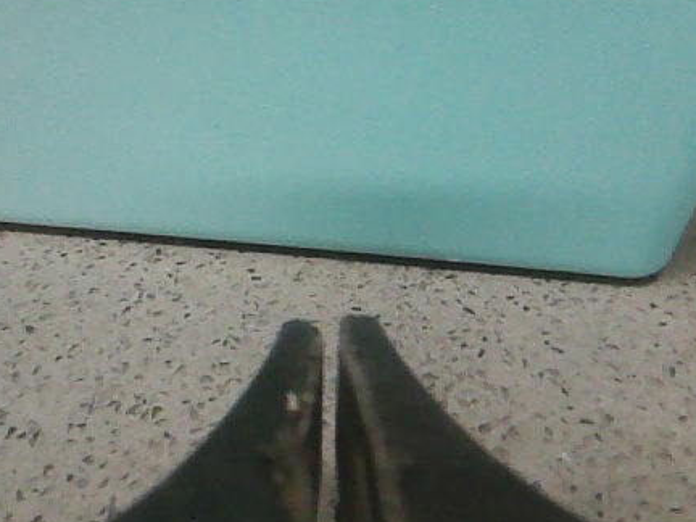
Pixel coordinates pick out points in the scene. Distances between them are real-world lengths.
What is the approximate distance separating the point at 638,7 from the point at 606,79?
0.02 metres

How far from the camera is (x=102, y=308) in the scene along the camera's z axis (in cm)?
19.0

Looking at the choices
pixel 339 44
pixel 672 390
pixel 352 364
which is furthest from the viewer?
pixel 672 390

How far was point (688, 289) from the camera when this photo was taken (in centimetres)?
20.8

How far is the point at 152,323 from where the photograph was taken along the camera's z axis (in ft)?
0.62

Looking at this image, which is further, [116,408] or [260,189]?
[260,189]

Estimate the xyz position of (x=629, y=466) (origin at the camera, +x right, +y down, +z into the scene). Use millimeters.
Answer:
(57, 41, 167)

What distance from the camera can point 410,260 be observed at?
0.21 metres

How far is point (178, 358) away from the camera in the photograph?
18.0 cm

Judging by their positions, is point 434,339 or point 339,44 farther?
point 434,339

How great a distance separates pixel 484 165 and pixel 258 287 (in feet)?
0.21

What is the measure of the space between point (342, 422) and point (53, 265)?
0.12 m

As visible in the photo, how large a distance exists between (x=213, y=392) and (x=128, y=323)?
0.03 m

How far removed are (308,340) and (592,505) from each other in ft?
0.28

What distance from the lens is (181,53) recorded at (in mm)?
166

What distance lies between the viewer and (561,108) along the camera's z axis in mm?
171

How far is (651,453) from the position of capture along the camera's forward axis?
6.70 inches

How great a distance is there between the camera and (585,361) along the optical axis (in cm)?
18.7

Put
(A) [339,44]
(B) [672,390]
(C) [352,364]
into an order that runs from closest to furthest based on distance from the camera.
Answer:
(C) [352,364], (A) [339,44], (B) [672,390]

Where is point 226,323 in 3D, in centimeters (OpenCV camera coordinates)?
(-2.9, 1.5, 18.9)

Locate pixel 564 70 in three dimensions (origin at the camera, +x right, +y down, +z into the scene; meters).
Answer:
(0.045, -0.040, 0.164)

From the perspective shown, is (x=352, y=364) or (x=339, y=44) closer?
(x=352, y=364)

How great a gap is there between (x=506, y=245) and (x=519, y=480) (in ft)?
0.42
